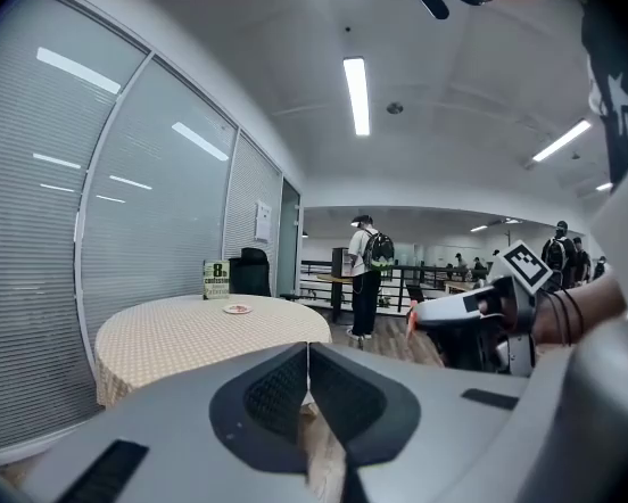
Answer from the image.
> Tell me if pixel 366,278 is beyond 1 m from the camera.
yes
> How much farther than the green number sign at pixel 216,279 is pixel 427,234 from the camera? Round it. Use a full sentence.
The distance from the camera to pixel 427,234 exceeds that to the green number sign at pixel 216,279 by 3.1 m.
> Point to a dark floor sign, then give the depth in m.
The camera can't see the dark floor sign from here.
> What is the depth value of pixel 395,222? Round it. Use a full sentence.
The distance from the camera to pixel 395,222 is 4.3 m.
